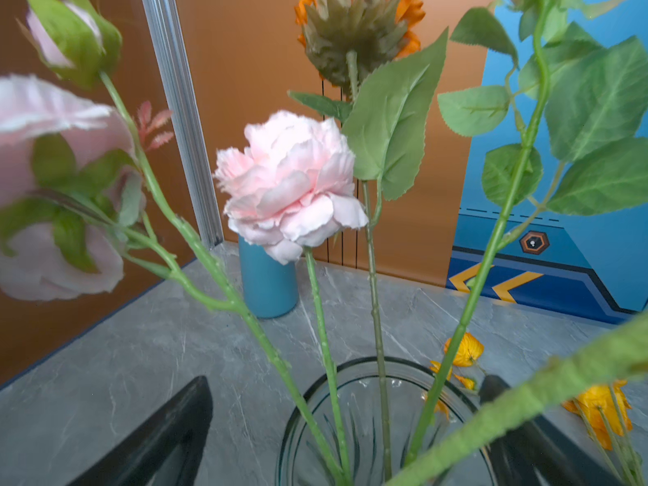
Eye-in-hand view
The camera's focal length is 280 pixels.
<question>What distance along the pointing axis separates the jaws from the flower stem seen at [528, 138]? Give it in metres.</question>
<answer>About 0.088 m, forward only.</answer>
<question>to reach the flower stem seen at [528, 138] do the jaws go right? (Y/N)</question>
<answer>Y</answer>
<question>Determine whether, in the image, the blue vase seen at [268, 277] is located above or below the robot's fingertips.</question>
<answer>In the image, the blue vase seen at [268, 277] is above the robot's fingertips.</answer>
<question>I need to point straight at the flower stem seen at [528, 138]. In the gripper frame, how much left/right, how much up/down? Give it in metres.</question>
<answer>Move 0.099 m to the right and 0.062 m up.</answer>
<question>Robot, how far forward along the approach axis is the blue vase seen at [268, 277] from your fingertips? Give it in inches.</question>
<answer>Roughly 12.4 in ahead of the tips.</answer>
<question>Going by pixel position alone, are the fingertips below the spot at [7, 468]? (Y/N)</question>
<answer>N.</answer>
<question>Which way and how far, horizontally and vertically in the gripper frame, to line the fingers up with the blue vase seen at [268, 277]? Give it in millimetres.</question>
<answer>The in-plane displacement from the gripper axis to the blue vase seen at [268, 277] amounts to 122 mm to the left and 182 mm down.</answer>
